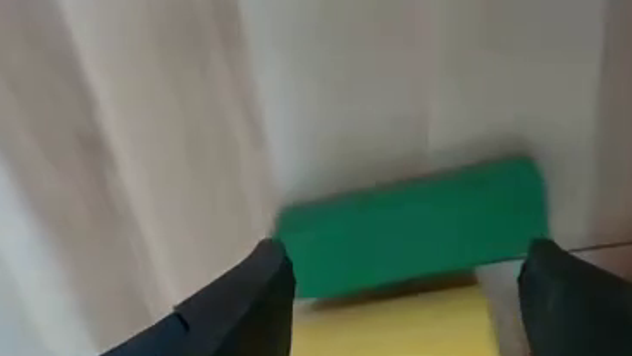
relative depth the spot at [476, 331] wrt the spot at [476, 4]: 21 mm
the spot at [130, 320] camera distance: 194 mm
the spot at [519, 126] distance from viewpoint: 145 mm
lens-to-spot at [584, 224] distance: 161 mm
real distance the spot at [476, 4] to the spot at [584, 224]: 76 mm
dist the spot at [476, 331] to the spot at [331, 21]: 90 mm
Euclidean the spot at [519, 126]–the spot at [130, 320]: 142 mm
